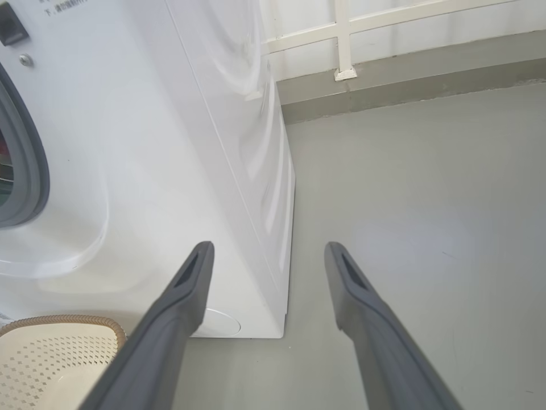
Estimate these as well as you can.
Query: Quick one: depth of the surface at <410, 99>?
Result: 34 inches.
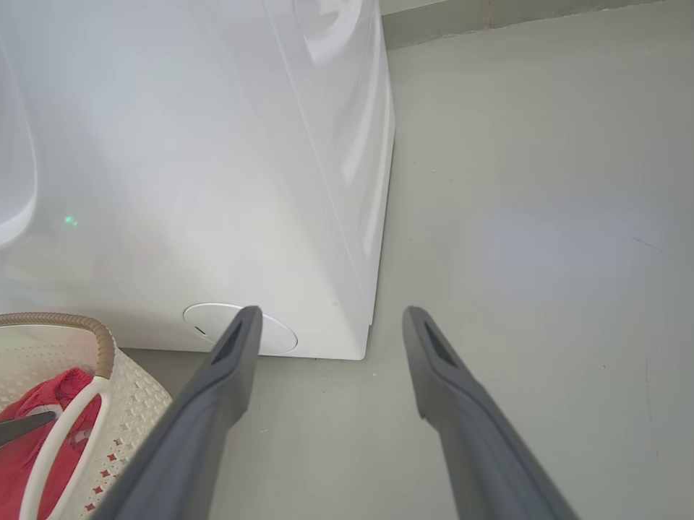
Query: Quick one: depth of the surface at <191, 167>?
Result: 7 inches.
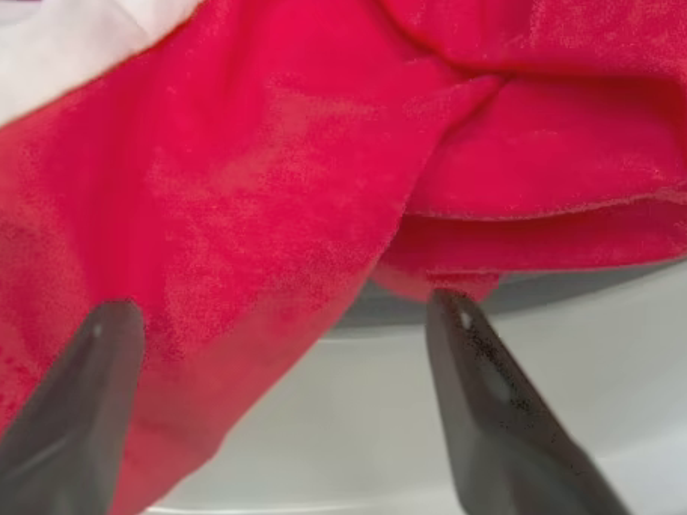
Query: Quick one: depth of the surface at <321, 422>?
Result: 8 inches.
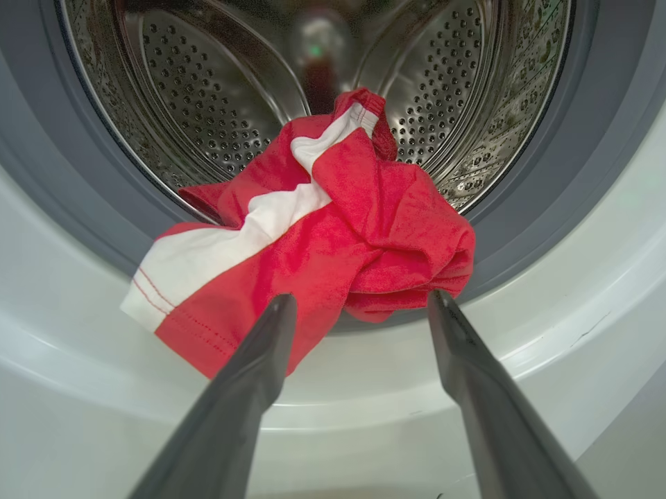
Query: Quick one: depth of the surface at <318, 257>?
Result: 7 inches.
